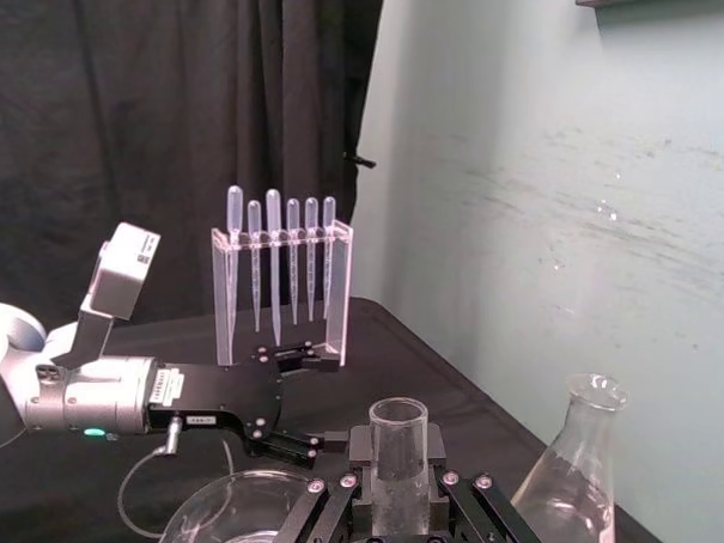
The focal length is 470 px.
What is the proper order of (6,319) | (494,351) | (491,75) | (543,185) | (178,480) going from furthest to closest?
(494,351) > (491,75) > (543,185) > (178,480) > (6,319)

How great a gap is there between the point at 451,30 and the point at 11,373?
3.273ft

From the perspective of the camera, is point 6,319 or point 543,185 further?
point 543,185

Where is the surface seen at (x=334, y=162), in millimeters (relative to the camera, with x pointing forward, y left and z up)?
(896, 52, 208)

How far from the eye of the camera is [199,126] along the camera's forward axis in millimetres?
1054

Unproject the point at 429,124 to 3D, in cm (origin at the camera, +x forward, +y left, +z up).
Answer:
(112.2, -16.0, 35.0)

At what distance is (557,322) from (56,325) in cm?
114.6

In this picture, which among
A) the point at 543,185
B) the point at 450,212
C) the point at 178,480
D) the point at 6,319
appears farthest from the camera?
the point at 450,212

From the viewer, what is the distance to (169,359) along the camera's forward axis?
61.6 centimetres

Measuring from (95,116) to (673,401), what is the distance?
120.0 centimetres

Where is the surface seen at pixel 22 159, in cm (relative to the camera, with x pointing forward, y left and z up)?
(102.1, 73.6, 24.3)

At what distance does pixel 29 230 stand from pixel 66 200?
4.35 inches

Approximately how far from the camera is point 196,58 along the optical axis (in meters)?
1.014

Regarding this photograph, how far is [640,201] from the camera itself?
65.8 centimetres

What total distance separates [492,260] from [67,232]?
37.83 inches

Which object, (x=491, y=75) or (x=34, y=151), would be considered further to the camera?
(x=34, y=151)

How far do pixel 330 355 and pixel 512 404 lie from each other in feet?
2.169

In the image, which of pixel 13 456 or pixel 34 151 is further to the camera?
pixel 34 151

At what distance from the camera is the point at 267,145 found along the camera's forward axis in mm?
986

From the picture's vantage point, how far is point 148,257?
0.873ft

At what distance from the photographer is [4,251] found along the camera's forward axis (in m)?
1.075

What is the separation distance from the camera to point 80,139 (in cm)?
103.3

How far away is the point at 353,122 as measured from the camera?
1.160 metres
